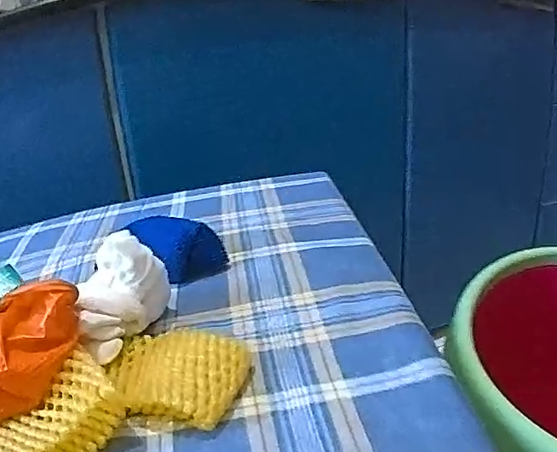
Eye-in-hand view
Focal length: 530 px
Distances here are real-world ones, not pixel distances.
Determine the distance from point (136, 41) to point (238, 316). 19.8 in
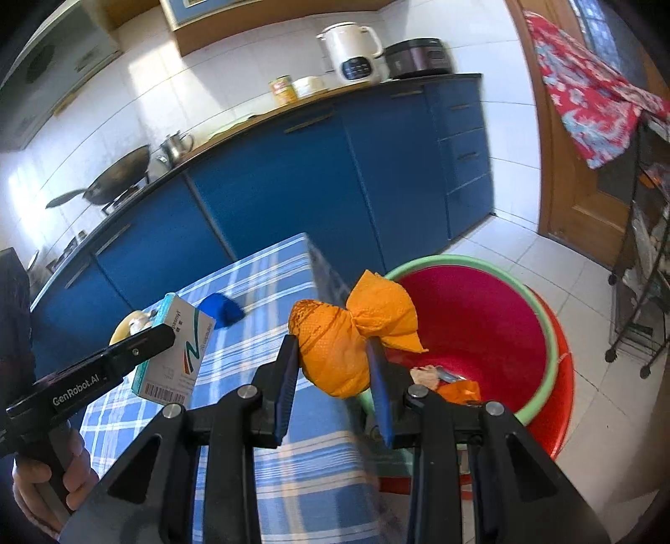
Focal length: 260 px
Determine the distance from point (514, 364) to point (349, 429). 10.4 in
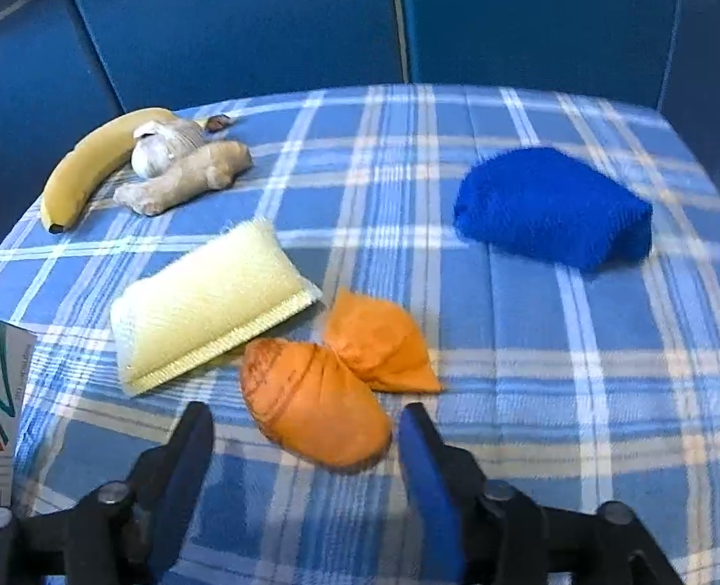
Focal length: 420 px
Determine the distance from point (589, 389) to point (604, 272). 2.5 in
